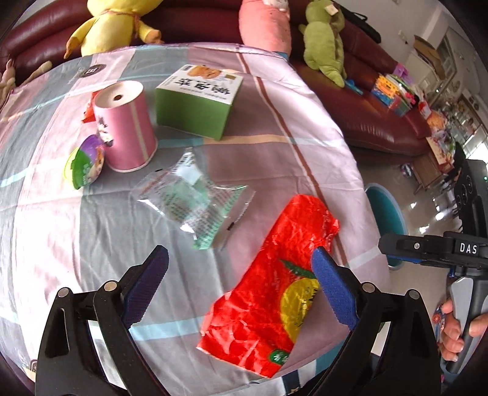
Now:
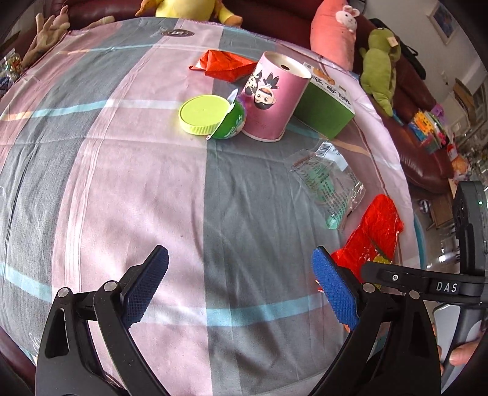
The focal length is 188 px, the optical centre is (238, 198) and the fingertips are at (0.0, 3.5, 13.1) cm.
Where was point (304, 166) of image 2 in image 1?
[150, 191]
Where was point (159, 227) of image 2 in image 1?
[56, 267]
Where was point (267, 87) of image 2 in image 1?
[102, 127]
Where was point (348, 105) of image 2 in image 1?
[223, 96]
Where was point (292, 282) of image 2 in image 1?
[153, 308]
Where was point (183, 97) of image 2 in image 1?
[73, 149]
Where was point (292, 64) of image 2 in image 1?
[128, 88]
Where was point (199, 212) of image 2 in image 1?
[77, 252]
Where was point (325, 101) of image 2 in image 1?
[192, 103]
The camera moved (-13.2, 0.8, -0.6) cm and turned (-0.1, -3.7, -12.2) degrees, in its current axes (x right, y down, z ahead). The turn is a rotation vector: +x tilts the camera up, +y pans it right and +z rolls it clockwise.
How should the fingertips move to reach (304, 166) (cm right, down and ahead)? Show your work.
Same point in image 1: (150, 191)
Lens distortion: small
Without the rotation = (150, 191) rotated by (0.1, 3.7, 12.2) degrees = (168, 174)
Shift in x = 168 - 304 = -136 px
Pixels from centre = 168 - 238 = -70 px
Depth = (focal length * move right - pixels from centre * move ahead) / shift = (188 * (-13.2) - (-70) * (-0.6)) / (-136) = (-2481.6 - 42) / (-136) = -2523.6 / (-136) = 18.6 cm
Right of the camera: about 6.9 cm
Down from the camera: about -3.3 cm
Offset = (right, down, depth) - fingertips = (6.9, -3.3, 18.6) - (0.0, 3.5, 13.1) = (6.9, -6.8, 5.5) cm
Between the fingers? no
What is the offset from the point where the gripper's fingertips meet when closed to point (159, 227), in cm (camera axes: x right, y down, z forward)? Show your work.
Same point in image 1: (56, 267)
Lens distortion: too large to triangulate
Estimated depth: about 13.4 cm
Right of the camera: about -6.0 cm
Down from the camera: about 2.3 cm
Offset = (right, down, depth) - fingertips = (-6.0, 2.3, 13.4) - (0.0, 3.5, 13.1) = (-6.0, -1.2, 0.3) cm
Between the fingers? no
